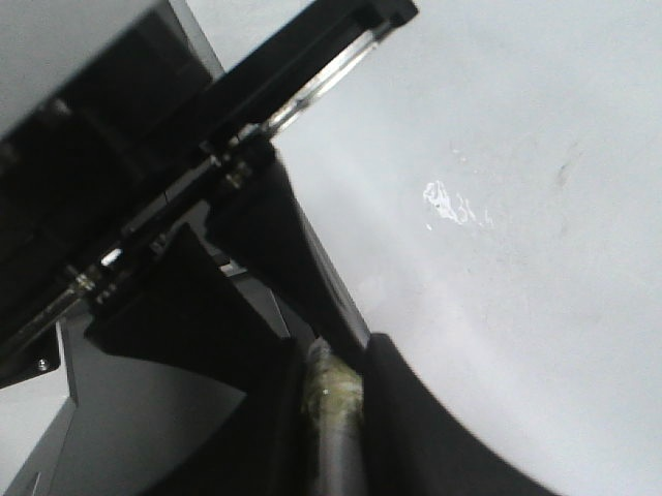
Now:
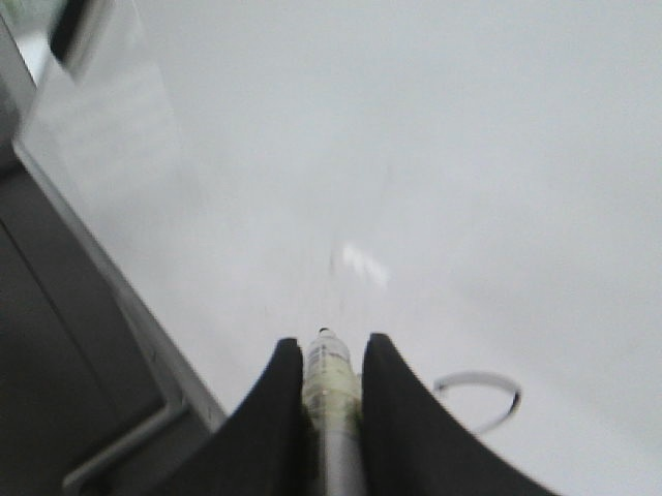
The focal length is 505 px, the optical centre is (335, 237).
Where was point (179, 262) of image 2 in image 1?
[333, 131]
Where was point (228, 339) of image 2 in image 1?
[377, 237]
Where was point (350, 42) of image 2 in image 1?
out of view
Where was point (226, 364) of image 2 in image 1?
[367, 264]
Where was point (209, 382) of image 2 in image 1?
[340, 278]
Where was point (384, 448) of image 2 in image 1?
on the gripper
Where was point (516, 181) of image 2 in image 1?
out of view
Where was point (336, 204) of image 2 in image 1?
[597, 109]
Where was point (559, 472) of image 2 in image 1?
out of view
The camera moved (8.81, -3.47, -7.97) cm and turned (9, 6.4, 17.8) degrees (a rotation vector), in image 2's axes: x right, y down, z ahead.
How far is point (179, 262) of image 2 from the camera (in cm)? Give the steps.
Same point in image 1: (333, 131)
Lens distortion: small
Without the rotation = (333, 131) rotated by (-9, -6.4, -17.8) degrees = (258, 224)
Disparity in x = 258 - 179 = 79 px
Pixels from centre = 258 - 335 = -77 px
Depth = (focal length * move right - pixels from centre * move ahead) / disparity = (505 * 8.81 - (-77) * (-7.97)) / 79 = (4449.05 - 613.69) / 79 = 3835.36 / 79 = 48.5 cm
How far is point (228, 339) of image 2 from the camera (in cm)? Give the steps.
Same point in image 1: (377, 237)
Lens distortion: small
Without the rotation = (377, 237) rotated by (-9, -6.4, -17.8) degrees = (332, 311)
Disparity in x = 332 - 228 = 104 px
Pixels from centre = 332 - 335 = -3 px
Depth = (focal length * move right - pixels from centre * move ahead) / disparity = (505 * 8.81 - (-3) * (-7.97)) / 104 = (4449.05 - 23.91) / 104 = 4425.14 / 104 = 42.5 cm
